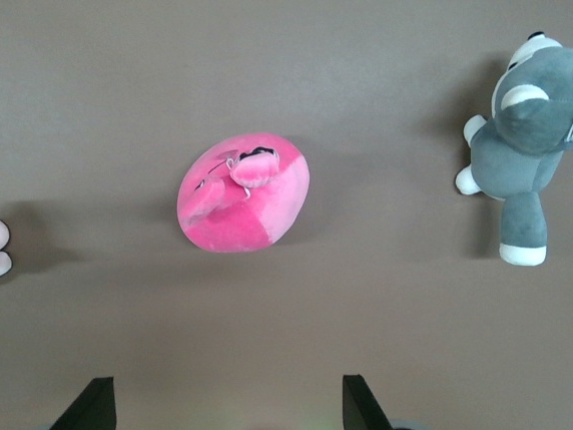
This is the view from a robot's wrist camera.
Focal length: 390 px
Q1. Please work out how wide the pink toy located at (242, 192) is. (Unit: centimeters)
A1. about 16.6cm

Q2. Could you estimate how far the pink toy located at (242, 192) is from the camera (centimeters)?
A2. about 43.6cm

